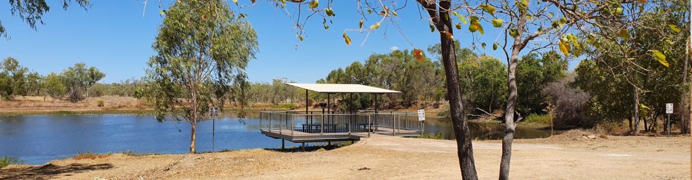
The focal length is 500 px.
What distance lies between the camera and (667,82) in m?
23.7

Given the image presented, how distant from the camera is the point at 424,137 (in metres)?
22.8

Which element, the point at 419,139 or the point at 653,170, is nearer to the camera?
the point at 653,170

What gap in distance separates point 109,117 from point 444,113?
38847 mm

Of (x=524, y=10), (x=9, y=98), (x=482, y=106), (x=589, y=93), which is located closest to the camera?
(x=524, y=10)

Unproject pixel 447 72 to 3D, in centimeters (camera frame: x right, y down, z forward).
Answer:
(91, -16, 448)

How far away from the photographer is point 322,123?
61.9 ft

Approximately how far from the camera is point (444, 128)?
125ft

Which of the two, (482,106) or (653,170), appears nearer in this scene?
(653,170)

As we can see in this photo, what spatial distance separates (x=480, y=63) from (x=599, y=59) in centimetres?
5280

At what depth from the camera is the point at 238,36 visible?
68.5 feet

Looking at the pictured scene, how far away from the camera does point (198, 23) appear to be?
65.9 ft

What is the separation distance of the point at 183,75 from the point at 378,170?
41.9 ft

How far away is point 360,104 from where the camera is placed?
6159cm

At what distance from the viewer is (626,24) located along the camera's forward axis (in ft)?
14.6

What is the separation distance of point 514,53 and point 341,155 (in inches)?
386

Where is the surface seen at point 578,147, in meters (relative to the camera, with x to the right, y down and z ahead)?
(7.89, 1.97, 16.86)

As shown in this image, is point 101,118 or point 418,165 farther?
point 101,118

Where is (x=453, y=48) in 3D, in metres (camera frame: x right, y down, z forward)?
(0.97, -0.37, 4.50)

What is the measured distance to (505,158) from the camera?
16.5ft

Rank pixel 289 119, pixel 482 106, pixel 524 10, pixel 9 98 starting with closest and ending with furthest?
pixel 524 10
pixel 289 119
pixel 482 106
pixel 9 98

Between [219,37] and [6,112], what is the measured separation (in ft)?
199

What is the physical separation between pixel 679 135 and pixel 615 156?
11338 mm
